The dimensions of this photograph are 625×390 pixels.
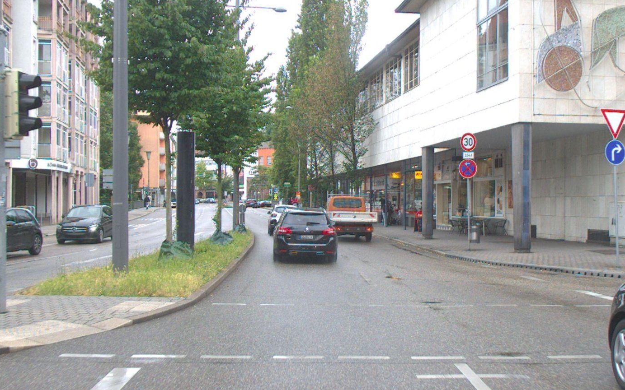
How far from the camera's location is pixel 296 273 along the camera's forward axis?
17252 mm

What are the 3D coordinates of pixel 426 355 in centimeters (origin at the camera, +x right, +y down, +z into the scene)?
(118, 159, 751)

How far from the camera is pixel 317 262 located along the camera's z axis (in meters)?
21.1

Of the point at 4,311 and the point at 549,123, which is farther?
the point at 549,123

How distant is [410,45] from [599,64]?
18105 mm

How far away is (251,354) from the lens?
7.63m

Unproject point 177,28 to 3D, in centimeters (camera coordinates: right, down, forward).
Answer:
(-289, -341, 1576)

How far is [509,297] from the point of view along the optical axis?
41.7ft

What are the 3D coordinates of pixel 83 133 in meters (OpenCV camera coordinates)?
(-19.30, -4.96, 62.13)

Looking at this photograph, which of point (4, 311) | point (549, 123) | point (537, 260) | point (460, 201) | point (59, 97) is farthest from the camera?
point (59, 97)

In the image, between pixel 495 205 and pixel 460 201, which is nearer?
pixel 495 205

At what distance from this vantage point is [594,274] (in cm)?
1732

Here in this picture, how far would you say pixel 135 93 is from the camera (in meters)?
16.6

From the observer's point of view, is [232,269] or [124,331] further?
[232,269]

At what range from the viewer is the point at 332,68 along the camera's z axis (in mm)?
48080

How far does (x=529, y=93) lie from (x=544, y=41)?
1578mm

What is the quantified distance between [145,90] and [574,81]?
520 inches

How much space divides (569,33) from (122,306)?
55.1 feet

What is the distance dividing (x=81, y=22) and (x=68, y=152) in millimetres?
41662

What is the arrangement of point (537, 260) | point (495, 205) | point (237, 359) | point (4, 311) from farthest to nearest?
point (495, 205) > point (537, 260) > point (4, 311) > point (237, 359)

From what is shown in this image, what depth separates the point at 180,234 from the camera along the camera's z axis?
18599mm

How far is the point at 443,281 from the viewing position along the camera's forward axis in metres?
15.9

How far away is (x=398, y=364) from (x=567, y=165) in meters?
22.1
